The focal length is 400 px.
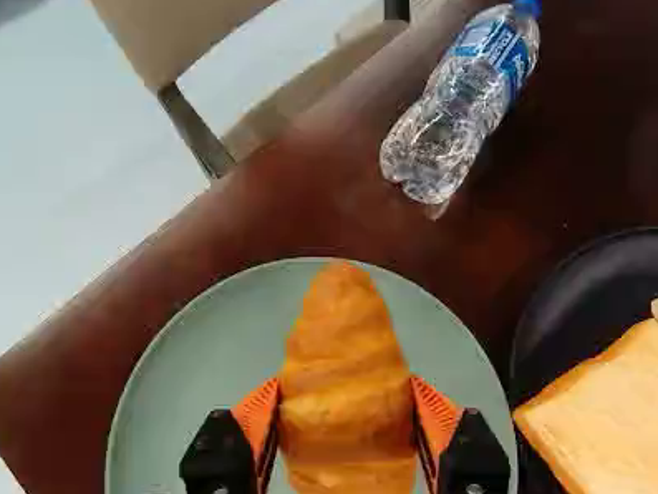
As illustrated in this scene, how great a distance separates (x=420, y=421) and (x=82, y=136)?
144.0cm

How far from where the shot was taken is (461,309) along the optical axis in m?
0.288

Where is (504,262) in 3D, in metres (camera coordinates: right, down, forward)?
(0.135, 0.013, 0.303)

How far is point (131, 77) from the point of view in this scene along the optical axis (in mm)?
1374

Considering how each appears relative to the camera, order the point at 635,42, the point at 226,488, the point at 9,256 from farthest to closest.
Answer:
the point at 9,256
the point at 635,42
the point at 226,488

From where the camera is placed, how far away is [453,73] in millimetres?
307

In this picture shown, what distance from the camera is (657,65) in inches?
14.93

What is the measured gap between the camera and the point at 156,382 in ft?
0.856

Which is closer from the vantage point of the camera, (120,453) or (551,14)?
(120,453)

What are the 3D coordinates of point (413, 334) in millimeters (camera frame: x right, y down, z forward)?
(59, 61, 271)

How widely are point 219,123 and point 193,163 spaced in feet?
0.483

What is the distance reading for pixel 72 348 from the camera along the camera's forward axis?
28.6 centimetres

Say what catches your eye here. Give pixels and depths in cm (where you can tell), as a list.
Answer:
- bread slice (645, 450): 20.6 cm
- water bottle (463, 100)
- green plate (183, 400): 26.0 cm
- croissant (347, 382)
- black plate (595, 274): 28.2 cm

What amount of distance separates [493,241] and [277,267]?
168mm

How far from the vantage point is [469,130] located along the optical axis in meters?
0.295

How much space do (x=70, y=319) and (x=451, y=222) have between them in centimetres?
29.8

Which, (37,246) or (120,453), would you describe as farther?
(37,246)

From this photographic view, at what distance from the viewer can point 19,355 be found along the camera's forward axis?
286 mm
